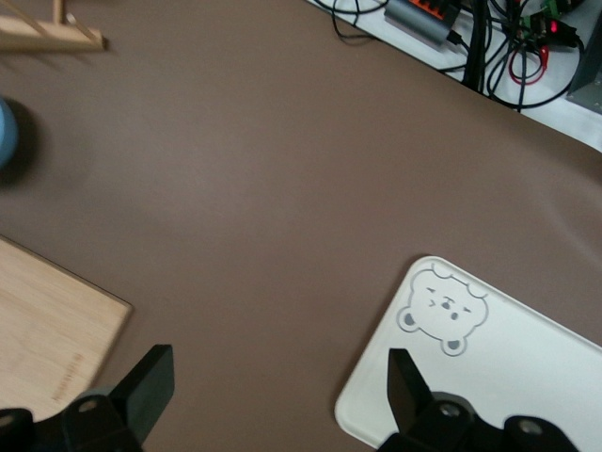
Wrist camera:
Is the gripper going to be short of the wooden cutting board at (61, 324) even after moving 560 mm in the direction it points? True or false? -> false
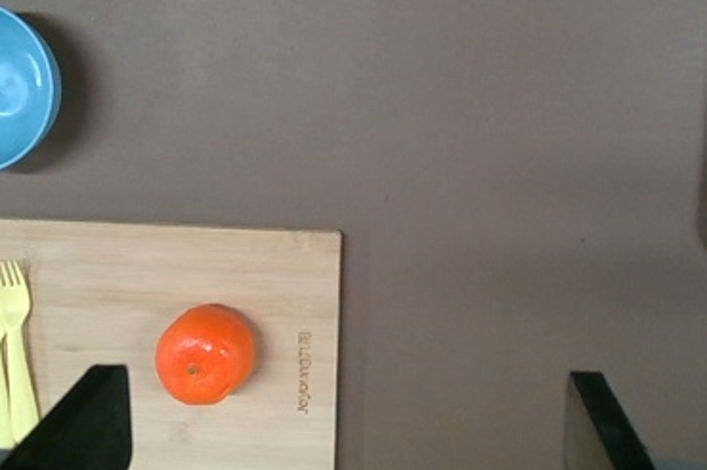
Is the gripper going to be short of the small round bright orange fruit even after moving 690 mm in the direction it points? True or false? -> false
